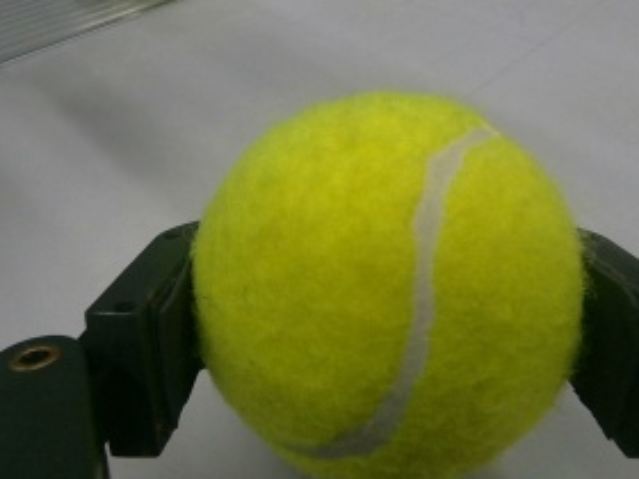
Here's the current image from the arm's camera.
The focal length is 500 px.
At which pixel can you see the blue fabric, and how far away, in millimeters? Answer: I can't see the blue fabric here.
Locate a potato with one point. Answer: I'd need a view that shows the potato, and this one doesn't.
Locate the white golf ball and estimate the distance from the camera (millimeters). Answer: I can't see the white golf ball here.
